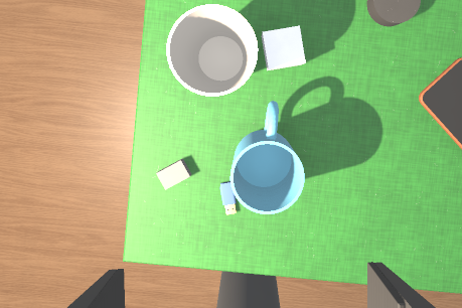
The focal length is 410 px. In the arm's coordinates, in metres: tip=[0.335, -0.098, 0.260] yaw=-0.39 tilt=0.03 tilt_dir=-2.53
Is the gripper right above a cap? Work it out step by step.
Cap: pixel (394, 0)
Going straight down, the gripper lands at: (248, 142)
Error right in the picture ~ 0.162 m
Error up in the picture ~ 0.158 m
Picture right, in the arm's axes = (cos(yaw), sin(yaw)) = (cos(-0.39), sin(-0.39)) = (0.925, -0.380)
Picture up, in the arm's axes = (-sin(yaw), cos(yaw)) = (0.380, 0.925)
Move = error right * picture right + error up * picture up = 0.162 * (0.925, -0.380) + 0.158 * (0.380, 0.925) = (0.210, 0.085) m
Target = tip + move = (0.335, -0.098) + (0.210, 0.085) = (0.545, -0.013) m
Length of the move = sqrt(0.210**2 + 0.085**2) = 0.227 m
Lined up (within 0.02 m)? 0.227 >= 0.02, so no
